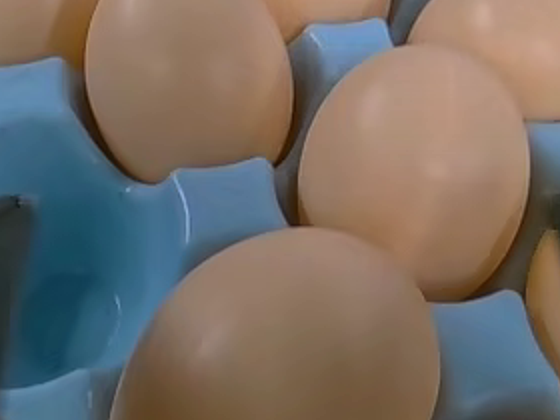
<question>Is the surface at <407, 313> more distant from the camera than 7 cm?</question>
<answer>Yes.</answer>
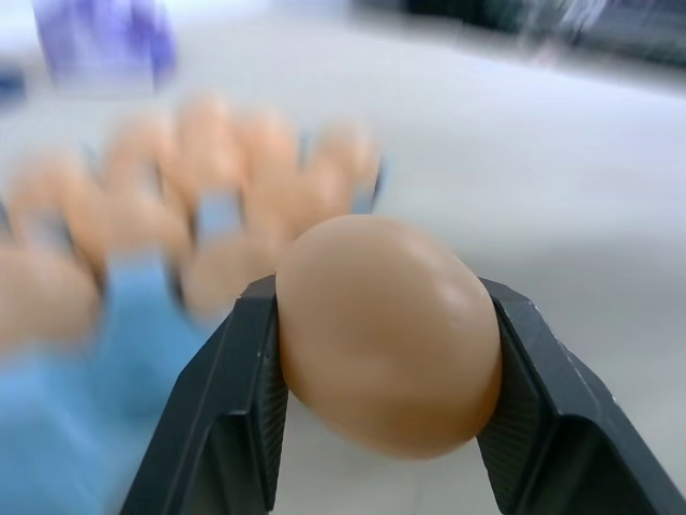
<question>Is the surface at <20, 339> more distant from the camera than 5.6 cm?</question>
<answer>Yes.</answer>
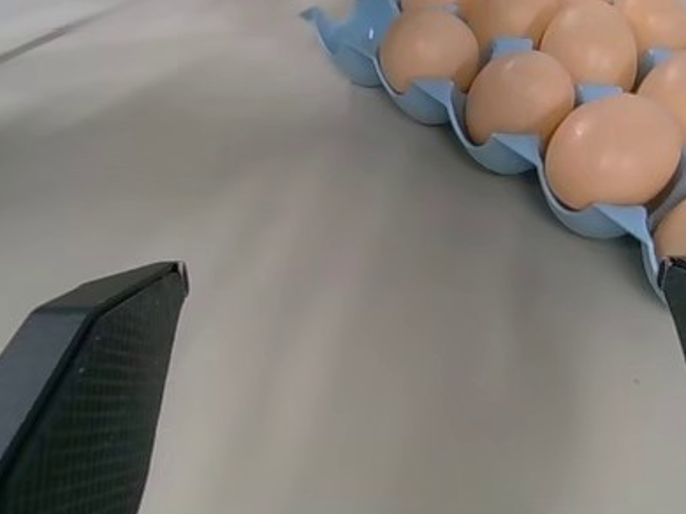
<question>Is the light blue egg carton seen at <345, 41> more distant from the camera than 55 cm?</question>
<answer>No.</answer>
